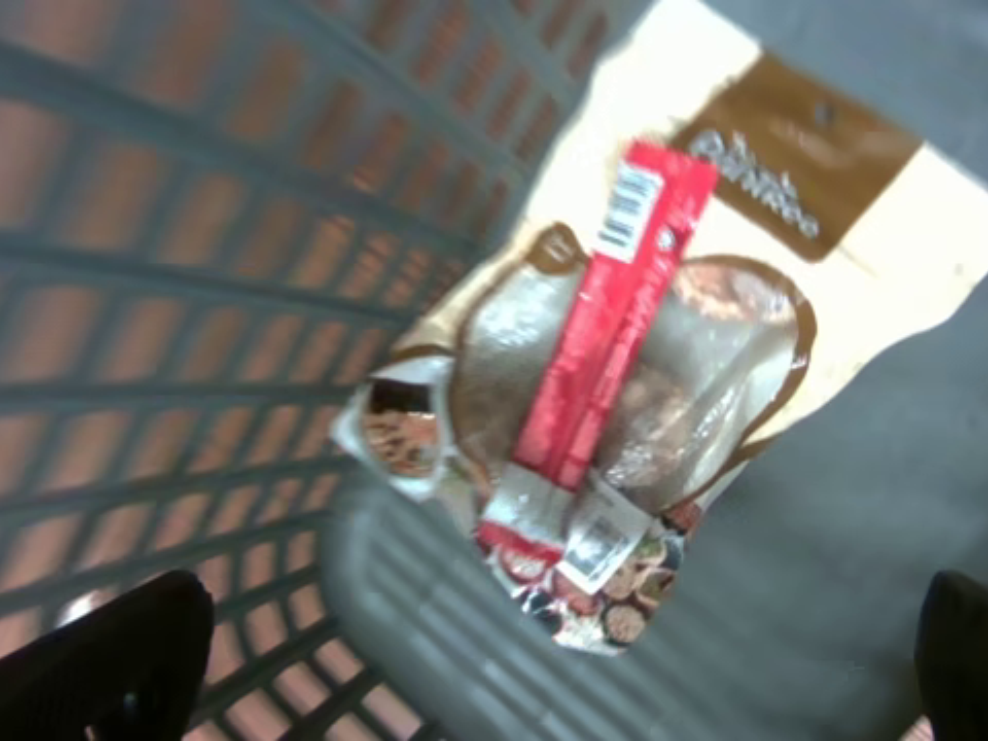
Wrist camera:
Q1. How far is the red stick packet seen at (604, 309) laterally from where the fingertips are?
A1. 1.9 cm to the right

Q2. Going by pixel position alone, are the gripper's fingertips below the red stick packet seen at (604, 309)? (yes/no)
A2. yes

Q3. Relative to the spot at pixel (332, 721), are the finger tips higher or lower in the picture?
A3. higher

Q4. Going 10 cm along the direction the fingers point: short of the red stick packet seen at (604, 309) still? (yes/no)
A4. yes

